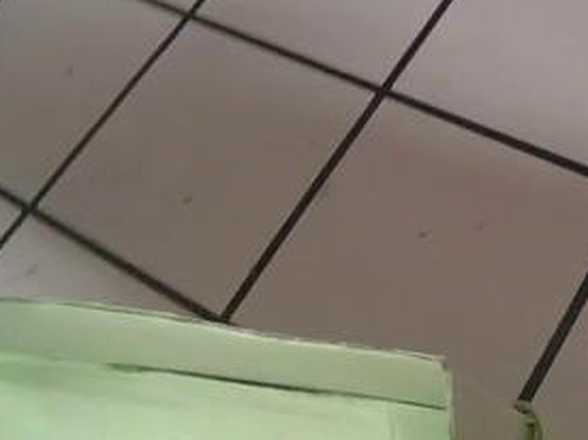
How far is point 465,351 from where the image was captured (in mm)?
250

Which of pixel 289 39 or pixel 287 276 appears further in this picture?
pixel 289 39

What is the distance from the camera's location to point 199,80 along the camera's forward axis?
340 millimetres

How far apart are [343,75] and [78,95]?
11.3cm

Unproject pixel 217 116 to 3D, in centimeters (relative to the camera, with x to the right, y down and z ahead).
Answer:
(-2.8, -3.9, 32.8)

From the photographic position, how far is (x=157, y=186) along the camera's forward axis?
321 mm

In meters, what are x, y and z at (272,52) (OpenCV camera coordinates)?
(-0.008, -0.066, 0.334)

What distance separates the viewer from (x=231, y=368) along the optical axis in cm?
12.9

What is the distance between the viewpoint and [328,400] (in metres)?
0.120

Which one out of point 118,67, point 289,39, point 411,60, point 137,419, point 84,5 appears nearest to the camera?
point 137,419

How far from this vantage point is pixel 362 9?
12.92 inches

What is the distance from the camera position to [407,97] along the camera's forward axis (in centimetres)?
30.1

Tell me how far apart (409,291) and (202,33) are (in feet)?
0.493

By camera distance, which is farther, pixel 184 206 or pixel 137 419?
pixel 184 206

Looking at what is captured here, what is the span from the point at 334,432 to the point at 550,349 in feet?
0.459

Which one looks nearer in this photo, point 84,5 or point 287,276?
point 287,276

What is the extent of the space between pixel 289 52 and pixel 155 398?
0.216 metres

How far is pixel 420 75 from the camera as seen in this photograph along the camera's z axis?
0.303 m

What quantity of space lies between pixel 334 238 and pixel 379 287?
0.025m

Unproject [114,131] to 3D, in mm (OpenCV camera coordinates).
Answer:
(-68, -35, 342)

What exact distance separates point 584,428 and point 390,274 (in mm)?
78

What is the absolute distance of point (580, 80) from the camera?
279 mm

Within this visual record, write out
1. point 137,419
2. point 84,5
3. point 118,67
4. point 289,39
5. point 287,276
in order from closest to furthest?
point 137,419, point 287,276, point 289,39, point 118,67, point 84,5
